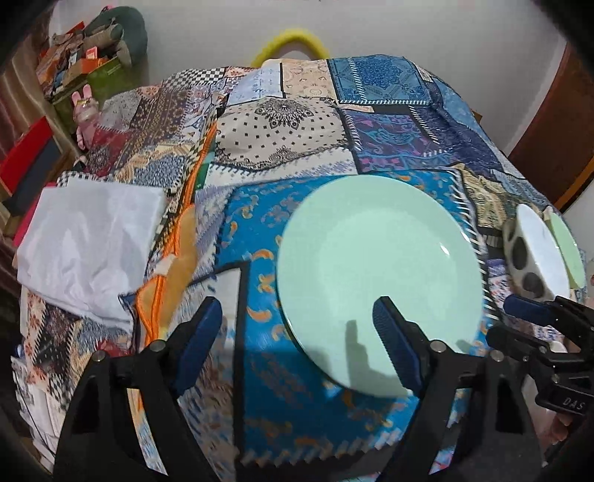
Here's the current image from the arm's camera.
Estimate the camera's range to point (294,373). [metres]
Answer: 0.125
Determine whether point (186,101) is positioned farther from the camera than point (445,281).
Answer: Yes.
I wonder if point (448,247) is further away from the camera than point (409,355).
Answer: Yes.
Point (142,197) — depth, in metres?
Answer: 0.332
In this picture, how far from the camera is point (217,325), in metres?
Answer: 0.102
